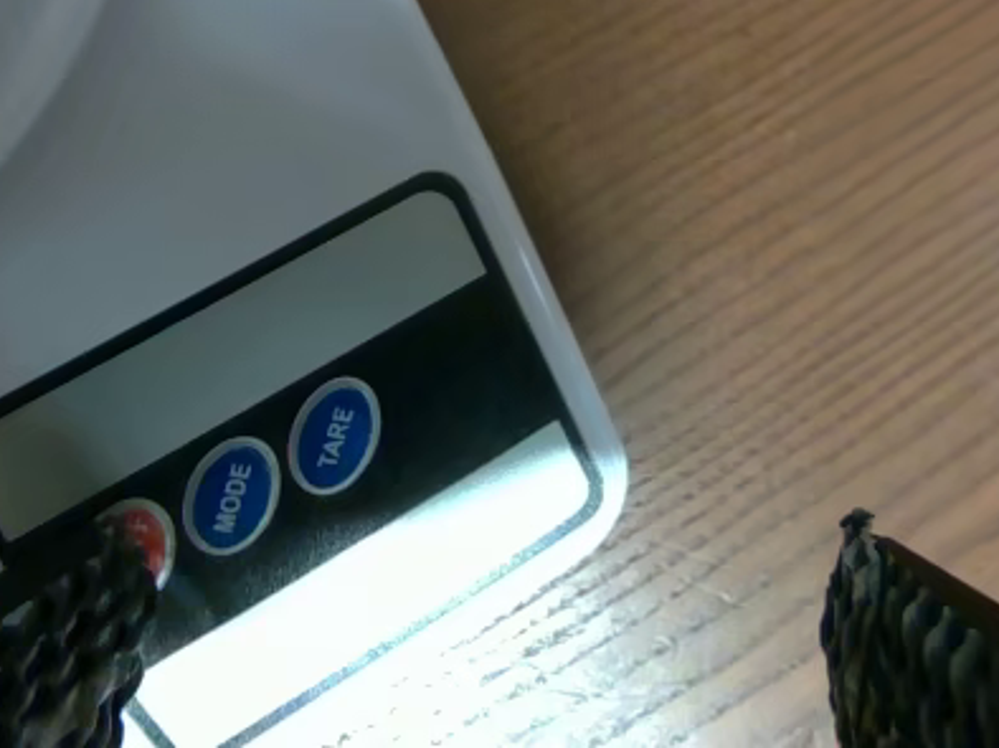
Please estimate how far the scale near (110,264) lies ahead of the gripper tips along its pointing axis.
0.01 m
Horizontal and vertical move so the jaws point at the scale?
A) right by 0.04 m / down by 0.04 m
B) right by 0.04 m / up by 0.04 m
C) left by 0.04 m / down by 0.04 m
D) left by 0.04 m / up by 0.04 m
D) left by 0.04 m / up by 0.04 m
